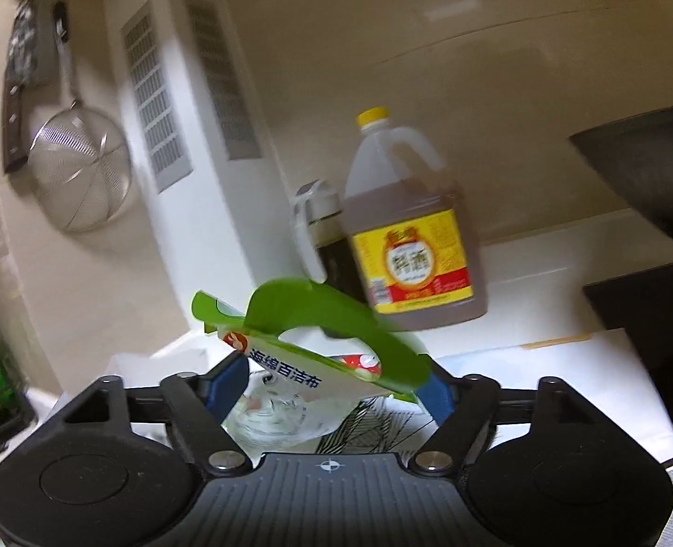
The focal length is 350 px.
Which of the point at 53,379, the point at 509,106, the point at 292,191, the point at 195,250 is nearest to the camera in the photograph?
the point at 53,379

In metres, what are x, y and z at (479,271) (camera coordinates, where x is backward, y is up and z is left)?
(-0.362, 0.003, -0.156)

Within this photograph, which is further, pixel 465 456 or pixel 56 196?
pixel 56 196

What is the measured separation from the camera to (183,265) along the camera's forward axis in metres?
0.458

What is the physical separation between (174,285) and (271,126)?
0.920 ft

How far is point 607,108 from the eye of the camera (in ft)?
1.022

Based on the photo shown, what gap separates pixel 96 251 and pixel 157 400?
397mm

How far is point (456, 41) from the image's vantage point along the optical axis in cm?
36.3

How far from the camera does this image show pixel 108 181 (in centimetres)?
36.2

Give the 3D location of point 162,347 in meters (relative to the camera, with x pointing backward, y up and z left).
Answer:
(-0.439, -0.103, 0.242)

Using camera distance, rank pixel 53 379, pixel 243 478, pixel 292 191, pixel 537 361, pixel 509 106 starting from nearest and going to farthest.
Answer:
pixel 243 478 → pixel 537 361 → pixel 53 379 → pixel 509 106 → pixel 292 191

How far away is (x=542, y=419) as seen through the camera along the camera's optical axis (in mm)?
67

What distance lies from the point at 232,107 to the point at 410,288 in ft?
1.132

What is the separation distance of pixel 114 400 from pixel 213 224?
0.372 metres

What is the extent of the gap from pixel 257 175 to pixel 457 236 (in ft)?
0.925

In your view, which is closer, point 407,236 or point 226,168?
point 407,236

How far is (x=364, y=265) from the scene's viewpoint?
15.52 inches

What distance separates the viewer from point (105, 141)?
340 mm

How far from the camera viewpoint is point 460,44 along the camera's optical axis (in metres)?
0.362

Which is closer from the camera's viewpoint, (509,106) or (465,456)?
(465,456)

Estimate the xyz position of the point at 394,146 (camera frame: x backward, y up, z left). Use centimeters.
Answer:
(-36.3, 13.8, -6.3)

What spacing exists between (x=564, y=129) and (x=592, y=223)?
0.125 metres

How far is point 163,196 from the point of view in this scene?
43.8cm
